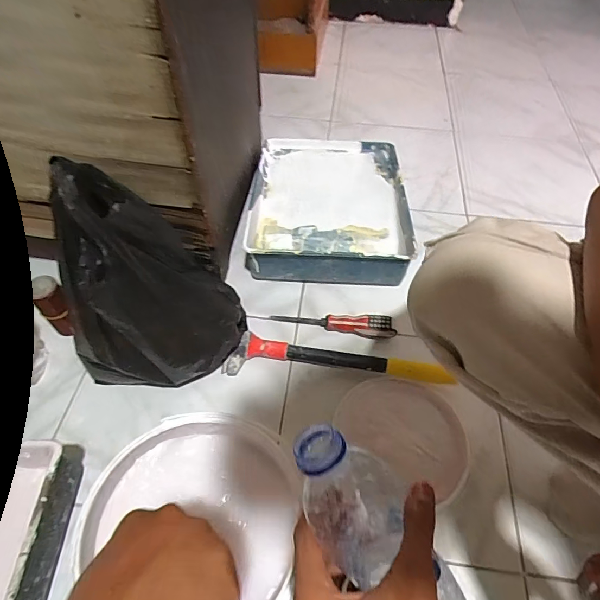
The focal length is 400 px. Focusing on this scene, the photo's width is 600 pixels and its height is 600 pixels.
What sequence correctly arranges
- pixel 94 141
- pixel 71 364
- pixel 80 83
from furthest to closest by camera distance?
pixel 71 364
pixel 94 141
pixel 80 83

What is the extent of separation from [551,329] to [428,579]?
19.5 cm

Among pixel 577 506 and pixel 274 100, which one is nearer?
pixel 577 506

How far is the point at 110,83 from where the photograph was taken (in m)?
0.41

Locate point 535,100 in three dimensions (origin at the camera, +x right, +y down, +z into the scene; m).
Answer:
(0.630, -0.534, 1.075)

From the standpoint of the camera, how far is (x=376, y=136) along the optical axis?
1.00 meters

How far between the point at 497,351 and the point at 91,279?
1.327 ft

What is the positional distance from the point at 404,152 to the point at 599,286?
28.18 inches

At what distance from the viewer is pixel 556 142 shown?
0.96 m

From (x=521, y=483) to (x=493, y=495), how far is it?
0.131 feet

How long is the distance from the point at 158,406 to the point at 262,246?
32.4 centimetres

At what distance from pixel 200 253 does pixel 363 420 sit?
0.34 meters

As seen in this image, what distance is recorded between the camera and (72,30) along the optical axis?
0.37 metres

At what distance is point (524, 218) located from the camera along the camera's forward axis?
813mm

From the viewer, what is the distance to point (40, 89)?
417mm

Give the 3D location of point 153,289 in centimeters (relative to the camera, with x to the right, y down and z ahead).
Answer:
(-17.2, -1.2, 47.2)

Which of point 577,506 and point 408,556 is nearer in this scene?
point 408,556

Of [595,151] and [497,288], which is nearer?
[497,288]

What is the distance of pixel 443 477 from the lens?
1.675ft

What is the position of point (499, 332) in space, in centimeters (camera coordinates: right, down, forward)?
(15.6, 2.5, 31.5)

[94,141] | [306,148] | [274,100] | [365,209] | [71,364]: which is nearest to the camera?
[94,141]

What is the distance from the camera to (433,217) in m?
0.81

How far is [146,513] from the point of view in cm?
25.6
